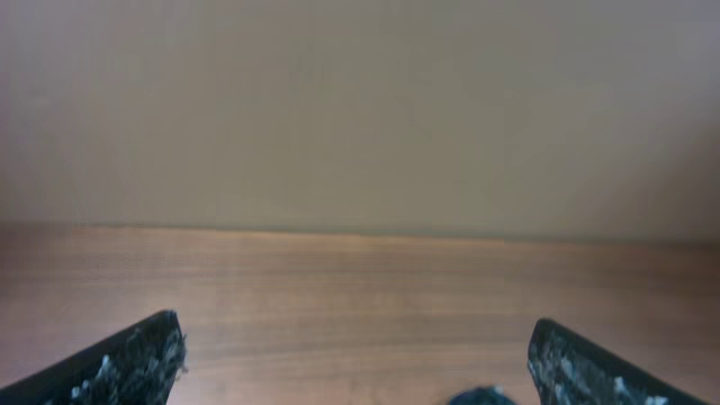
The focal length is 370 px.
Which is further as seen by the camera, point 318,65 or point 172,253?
point 172,253

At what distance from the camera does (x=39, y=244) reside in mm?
606

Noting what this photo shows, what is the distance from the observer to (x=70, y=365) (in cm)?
6.4

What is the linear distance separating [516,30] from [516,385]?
0.50 meters

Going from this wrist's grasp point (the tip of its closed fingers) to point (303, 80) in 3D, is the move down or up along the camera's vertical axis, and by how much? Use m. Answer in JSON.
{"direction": "up", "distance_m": 0.212}

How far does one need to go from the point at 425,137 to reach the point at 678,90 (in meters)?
0.41

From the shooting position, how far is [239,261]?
632mm

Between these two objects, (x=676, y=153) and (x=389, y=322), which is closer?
(x=389, y=322)

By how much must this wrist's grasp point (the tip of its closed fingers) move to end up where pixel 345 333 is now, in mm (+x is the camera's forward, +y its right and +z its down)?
(454, -21, 162)

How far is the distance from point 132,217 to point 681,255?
1133 millimetres

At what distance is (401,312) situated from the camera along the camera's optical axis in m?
0.59

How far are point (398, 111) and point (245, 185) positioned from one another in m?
0.29

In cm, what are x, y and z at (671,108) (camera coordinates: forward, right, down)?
(60.5, 52.2, -15.9)

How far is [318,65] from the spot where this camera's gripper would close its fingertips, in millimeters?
484

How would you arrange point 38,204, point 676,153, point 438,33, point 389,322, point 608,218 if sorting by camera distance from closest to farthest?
point 438,33, point 389,322, point 38,204, point 676,153, point 608,218

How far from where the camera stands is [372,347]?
1.765 feet

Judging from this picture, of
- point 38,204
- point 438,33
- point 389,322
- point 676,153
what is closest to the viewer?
point 438,33

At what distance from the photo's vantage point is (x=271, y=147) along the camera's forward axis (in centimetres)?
59.6

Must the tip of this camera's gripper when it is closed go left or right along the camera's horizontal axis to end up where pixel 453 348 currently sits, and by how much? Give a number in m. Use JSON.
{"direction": "right", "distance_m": 0.143}

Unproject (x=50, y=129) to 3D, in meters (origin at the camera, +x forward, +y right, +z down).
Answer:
(0.544, -0.468, -0.111)

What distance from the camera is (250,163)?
0.61 meters

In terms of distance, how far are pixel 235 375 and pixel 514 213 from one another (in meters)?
0.58

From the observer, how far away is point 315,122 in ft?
1.88

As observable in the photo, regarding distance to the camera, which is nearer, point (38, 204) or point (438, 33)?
point (438, 33)

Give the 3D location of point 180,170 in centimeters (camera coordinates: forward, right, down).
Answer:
(60.8, -30.1, -5.5)

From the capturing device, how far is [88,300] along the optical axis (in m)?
0.54

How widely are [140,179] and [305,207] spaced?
0.28 metres
